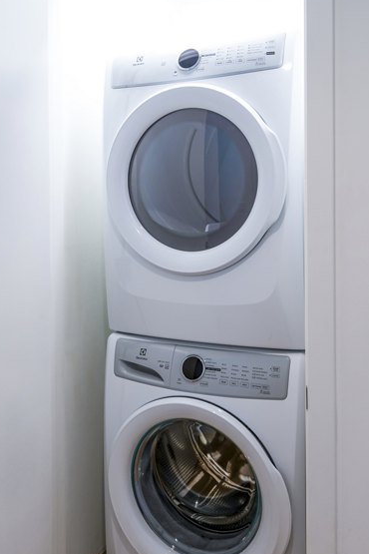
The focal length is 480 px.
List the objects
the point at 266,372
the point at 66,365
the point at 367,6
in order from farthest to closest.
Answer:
the point at 66,365 > the point at 266,372 > the point at 367,6

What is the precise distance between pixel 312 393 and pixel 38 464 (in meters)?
0.78

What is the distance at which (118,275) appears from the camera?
4.84 ft

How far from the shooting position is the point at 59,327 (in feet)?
4.93

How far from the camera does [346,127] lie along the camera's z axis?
3.53ft

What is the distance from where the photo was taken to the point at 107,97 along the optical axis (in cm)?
149

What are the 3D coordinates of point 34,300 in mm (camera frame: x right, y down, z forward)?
(-406, 67, 1290)

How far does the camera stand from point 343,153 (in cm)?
108

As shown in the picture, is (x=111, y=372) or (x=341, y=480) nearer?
(x=341, y=480)

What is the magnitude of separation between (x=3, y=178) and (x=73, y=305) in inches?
22.9

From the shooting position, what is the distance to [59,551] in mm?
1475

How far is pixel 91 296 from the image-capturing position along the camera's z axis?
1.76m

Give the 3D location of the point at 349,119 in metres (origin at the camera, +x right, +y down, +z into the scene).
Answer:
(0.37, -0.35, 1.07)

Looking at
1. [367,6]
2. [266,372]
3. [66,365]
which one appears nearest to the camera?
[367,6]

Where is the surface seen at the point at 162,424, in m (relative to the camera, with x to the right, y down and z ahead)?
(-0.07, 0.45, 1.42)

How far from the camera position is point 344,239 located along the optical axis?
1079 millimetres

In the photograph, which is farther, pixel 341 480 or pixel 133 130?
pixel 133 130

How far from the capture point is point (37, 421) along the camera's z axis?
1302 mm

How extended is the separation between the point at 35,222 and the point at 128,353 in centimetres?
48

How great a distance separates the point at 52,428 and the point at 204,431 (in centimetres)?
47

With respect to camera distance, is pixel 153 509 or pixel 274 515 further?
pixel 153 509

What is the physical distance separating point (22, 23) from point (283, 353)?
1082 millimetres

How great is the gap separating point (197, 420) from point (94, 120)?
45.4 inches
